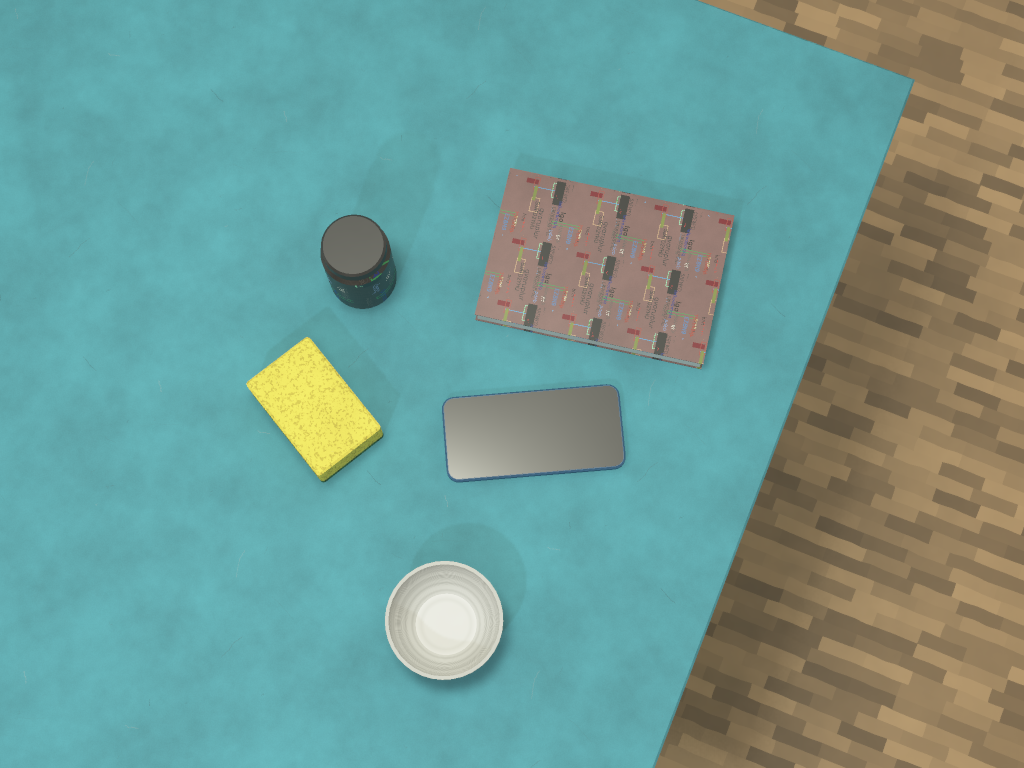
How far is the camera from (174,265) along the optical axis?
1608 mm

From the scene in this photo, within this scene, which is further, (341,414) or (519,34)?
(519,34)

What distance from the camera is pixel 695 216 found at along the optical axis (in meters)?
1.593

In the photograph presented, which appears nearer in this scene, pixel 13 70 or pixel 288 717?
pixel 288 717

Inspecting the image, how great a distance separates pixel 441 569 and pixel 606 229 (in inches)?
13.55

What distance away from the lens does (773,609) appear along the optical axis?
233.9 centimetres

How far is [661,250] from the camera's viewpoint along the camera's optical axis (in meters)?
1.586

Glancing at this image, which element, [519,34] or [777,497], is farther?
[777,497]

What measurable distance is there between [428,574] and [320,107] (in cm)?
45.6

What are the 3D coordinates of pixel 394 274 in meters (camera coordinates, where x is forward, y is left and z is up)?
(1.575, 0.106, 0.099)

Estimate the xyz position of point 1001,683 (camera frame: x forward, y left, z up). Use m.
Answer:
(2.313, -0.647, -0.396)

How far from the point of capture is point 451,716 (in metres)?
1.511

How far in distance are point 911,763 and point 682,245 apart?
3.311 ft

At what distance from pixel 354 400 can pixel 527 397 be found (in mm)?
155

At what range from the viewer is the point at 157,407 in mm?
1577

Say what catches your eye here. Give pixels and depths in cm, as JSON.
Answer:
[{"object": "jar", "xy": [358, 261], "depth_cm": 150.2}, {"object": "book", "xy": [605, 268], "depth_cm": 158.3}]

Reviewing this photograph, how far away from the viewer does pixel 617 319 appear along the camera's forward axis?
61.86 inches

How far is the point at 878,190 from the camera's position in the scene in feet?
8.118
